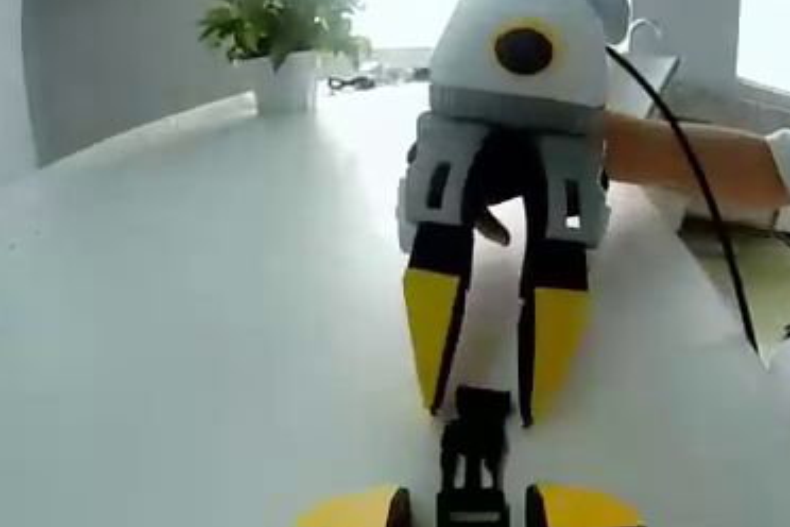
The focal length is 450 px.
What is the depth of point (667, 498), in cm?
11.8
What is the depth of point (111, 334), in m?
0.183
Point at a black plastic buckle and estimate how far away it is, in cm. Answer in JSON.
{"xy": [472, 508], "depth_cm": 11.2}
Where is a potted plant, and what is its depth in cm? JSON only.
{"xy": [275, 26], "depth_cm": 72.2}
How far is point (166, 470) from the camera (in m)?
0.121
